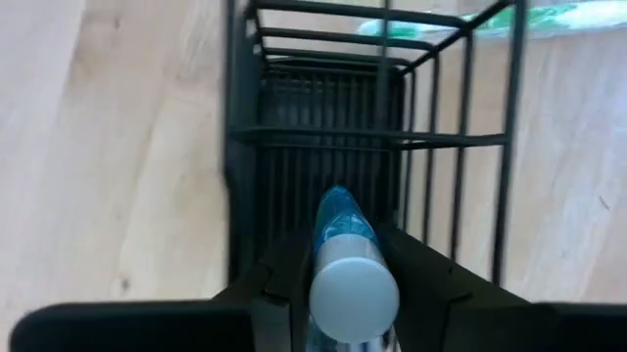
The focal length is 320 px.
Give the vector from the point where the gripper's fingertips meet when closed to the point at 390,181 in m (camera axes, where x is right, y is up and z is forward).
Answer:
(0.030, 0.018, 0.062)

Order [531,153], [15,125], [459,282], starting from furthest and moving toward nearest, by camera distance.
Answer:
[531,153] → [15,125] → [459,282]

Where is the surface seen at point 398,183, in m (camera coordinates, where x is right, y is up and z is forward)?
(0.045, -0.002, 0.174)

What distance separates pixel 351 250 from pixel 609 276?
0.225 meters

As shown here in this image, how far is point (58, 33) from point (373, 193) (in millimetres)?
177

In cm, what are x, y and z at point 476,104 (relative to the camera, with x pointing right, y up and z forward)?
(9.3, 4.3, 18.3)

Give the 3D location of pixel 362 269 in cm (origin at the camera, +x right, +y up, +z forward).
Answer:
(1.1, -2.1, 7.3)

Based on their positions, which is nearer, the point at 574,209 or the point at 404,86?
the point at 404,86

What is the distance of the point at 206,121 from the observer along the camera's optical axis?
16.6cm

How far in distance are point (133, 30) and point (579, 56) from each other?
0.251 m

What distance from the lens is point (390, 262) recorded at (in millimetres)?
87

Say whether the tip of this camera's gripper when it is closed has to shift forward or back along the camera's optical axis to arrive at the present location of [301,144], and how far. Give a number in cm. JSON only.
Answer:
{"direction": "forward", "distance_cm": 5.4}

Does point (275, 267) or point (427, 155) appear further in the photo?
point (427, 155)

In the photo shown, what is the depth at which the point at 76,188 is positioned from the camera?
16.1cm

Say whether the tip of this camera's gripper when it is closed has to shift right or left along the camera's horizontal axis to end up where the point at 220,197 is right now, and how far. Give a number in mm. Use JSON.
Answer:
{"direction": "left", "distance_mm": 61}

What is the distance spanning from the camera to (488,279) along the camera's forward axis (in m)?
0.193

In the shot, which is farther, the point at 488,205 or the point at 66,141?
the point at 488,205

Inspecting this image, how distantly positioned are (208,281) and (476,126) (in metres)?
0.176

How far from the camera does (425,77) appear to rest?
0.583ft

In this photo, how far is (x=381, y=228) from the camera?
0.102 meters

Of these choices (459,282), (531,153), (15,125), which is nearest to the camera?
(459,282)

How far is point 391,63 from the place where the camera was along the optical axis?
16.5 centimetres

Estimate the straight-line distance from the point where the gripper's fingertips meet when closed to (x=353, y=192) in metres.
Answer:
0.062

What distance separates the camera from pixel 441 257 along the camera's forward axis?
0.078 meters

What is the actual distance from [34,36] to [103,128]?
0.172ft

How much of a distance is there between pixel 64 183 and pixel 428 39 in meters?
0.208

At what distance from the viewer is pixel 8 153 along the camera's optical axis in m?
0.156
